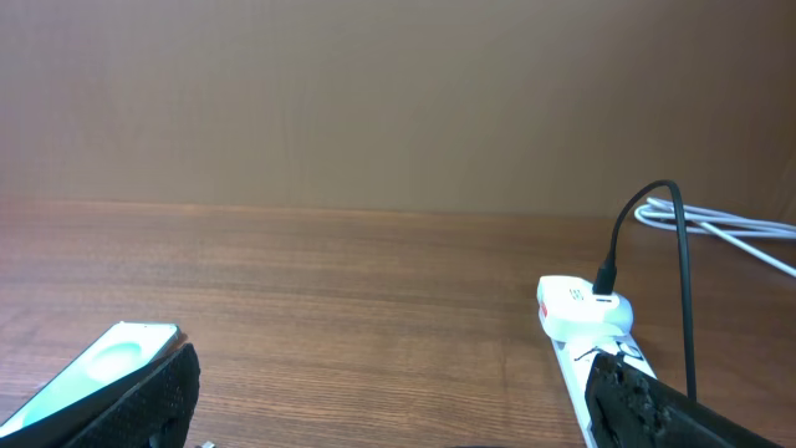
- What lateral offset separates the phone at (x=133, y=341) from the gripper's fingertips in mm? Answer in a sentence.
- It's 234 millimeters left.
- How deep is the phone at (x=133, y=341) relative to the fingertips, in the gripper's pointing direction in mm? Tell me briefly.
- About 207 millimeters along the axis.
